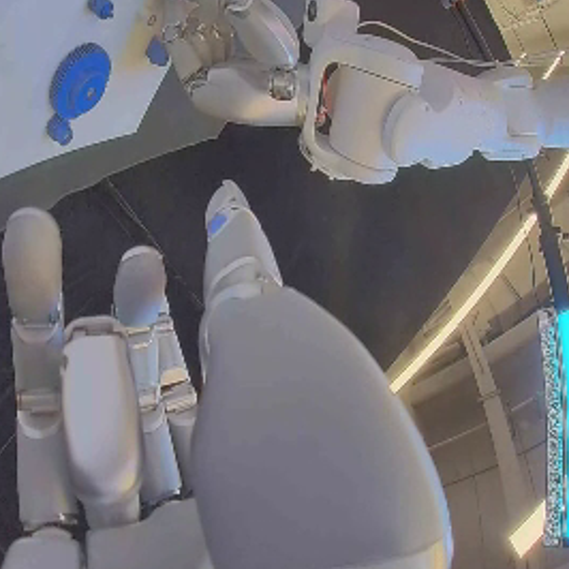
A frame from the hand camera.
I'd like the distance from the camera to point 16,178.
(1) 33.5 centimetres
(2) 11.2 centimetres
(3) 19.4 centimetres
3
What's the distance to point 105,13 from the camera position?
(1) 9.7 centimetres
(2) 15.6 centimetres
2
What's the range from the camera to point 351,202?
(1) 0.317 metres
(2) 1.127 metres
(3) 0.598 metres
2
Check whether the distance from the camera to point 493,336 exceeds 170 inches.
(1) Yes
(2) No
2
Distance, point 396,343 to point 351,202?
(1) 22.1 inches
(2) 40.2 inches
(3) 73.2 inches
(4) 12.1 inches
1
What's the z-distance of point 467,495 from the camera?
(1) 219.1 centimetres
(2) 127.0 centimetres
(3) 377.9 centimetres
1
